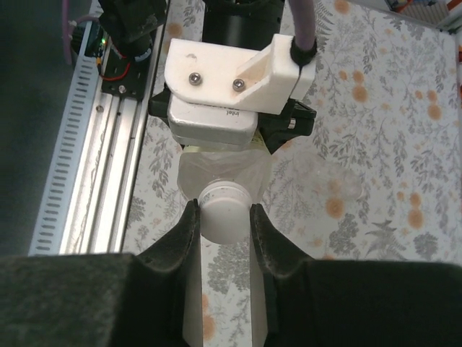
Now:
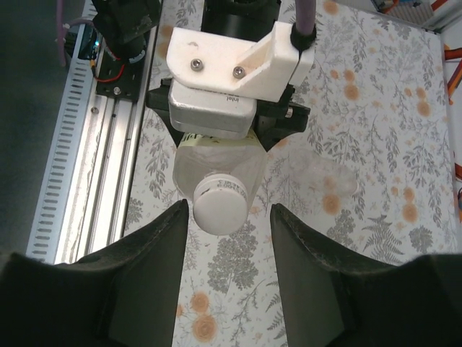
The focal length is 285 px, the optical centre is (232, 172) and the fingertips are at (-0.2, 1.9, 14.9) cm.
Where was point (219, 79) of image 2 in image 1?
[218, 93]
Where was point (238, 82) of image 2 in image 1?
[238, 96]
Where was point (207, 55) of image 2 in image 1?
[206, 67]
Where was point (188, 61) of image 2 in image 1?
[186, 75]
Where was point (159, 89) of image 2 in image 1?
[162, 93]
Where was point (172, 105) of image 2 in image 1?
[172, 122]
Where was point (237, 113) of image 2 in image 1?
[238, 128]
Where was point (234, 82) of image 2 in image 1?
[234, 95]
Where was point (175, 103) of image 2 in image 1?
[174, 120]
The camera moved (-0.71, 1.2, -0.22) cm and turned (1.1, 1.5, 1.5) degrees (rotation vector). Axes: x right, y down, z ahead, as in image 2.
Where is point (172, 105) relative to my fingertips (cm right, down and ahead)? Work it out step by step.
Same point in image 1: (172, 122)
Lens distortion: small
With the camera's turn undone = (172, 122) rotated by (-1.1, -1.5, -1.5) degrees = (163, 129)
Parallax in y = 129 - 105 = 24 px
Pixels from centre = 129 - 172 = -43 px
Depth = (focal length * move down - pixels from centre * move ahead) / parallax = (285 * 1.2 - (-43) * (-0.22)) / 24 = (342 - 9.46) / 24 = 332.54 / 24 = 13.9 cm
Right of the camera = (x - centre x) * depth / focal length = (172 - 232) * 13.9 / 285 = -2.9 cm
Down from the camera = (y - centre y) * depth / focal length = (105 - 172) * 13.9 / 285 = -3.3 cm
From the fingertips = (right, down, depth) - fingertips = (-2.9, -3.3, 13.9) - (-0.2, 1.9, 14.9) = (-2.7, -5.2, -1.0) cm
Would closing now pinch that exact spot? no
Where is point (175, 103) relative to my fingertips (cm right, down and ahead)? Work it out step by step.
Same point in image 1: (174, 120)
Lens distortion: small
With the camera's turn undone = (174, 120) rotated by (-1.1, -1.5, -1.5) degrees = (165, 127)
Parallax in y = 127 - 103 = 24 px
Pixels from centre = 127 - 172 = -45 px
Depth = (focal length * move down - pixels from centre * move ahead) / parallax = (285 * 1.2 - (-45) * (-0.22)) / 24 = (342 - 9.9) / 24 = 332.1 / 24 = 13.8 cm
Right of the camera = (x - centre x) * depth / focal length = (175 - 232) * 13.8 / 285 = -2.8 cm
Down from the camera = (y - centre y) * depth / focal length = (103 - 172) * 13.8 / 285 = -3.3 cm
From the fingertips = (right, down, depth) - fingertips = (-2.8, -3.3, 13.8) - (-0.2, 1.9, 14.9) = (-2.6, -5.2, -1.1) cm
Would closing now pinch that exact spot? no
